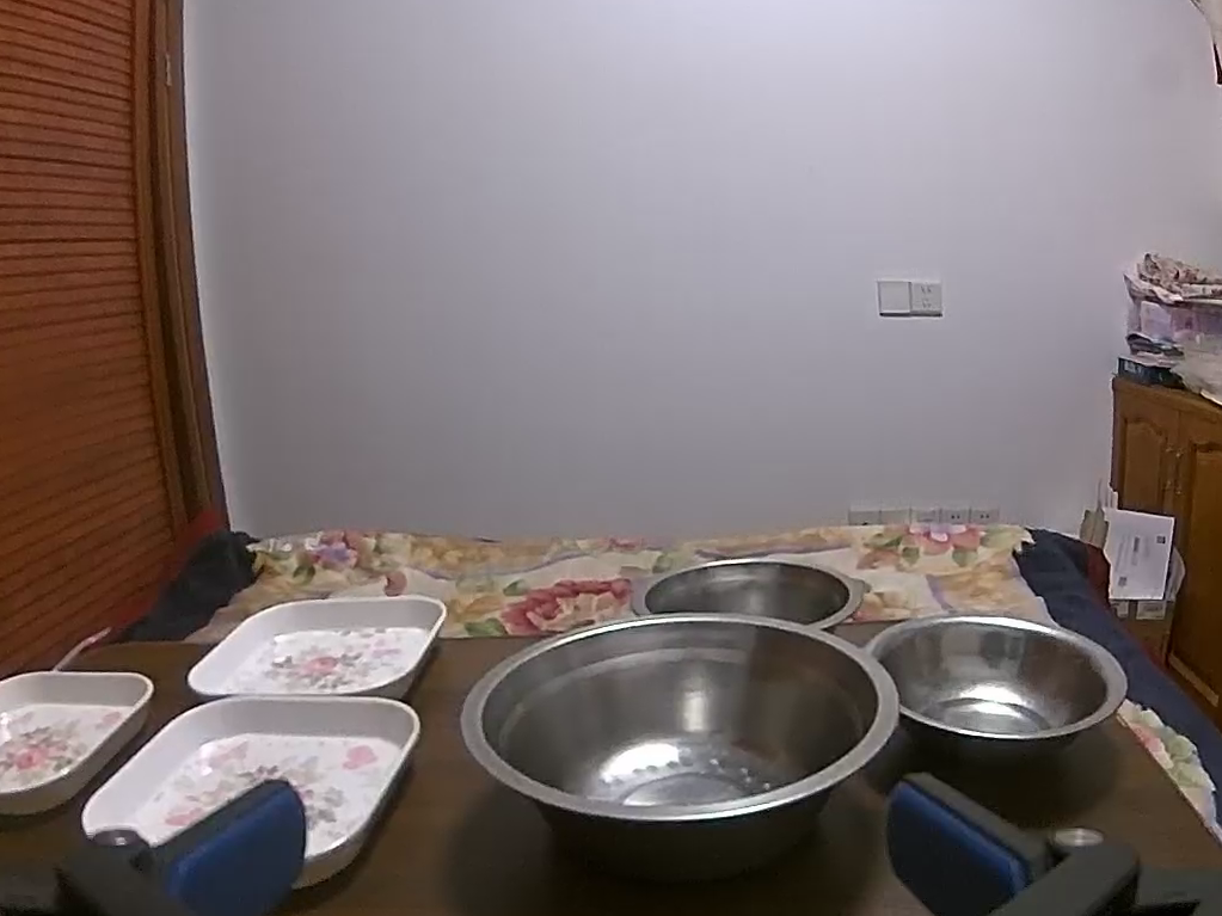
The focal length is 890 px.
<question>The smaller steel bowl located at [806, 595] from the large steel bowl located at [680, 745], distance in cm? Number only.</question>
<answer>15.0</answer>
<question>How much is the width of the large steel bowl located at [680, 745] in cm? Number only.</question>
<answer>14.8</answer>
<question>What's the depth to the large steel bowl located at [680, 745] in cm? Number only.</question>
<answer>41.2</answer>
